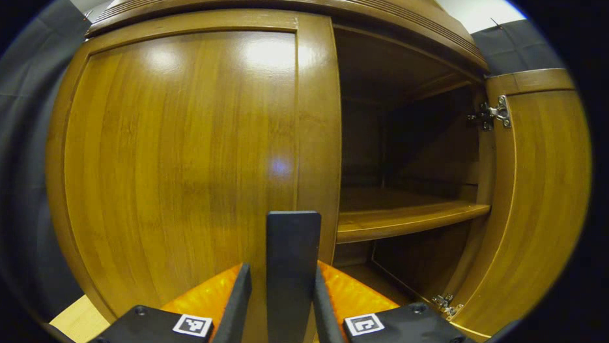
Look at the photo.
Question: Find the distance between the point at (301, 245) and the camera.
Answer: It's 11.6 cm away.

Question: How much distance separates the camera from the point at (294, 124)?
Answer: The depth is 14.1 cm.

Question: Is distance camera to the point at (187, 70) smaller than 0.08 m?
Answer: no

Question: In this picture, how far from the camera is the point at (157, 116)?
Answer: 11.9 cm, roughly.

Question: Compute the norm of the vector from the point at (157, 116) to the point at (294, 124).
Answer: Somewhere around 10.1 cm.

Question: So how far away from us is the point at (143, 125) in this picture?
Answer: Around 11.7 cm.

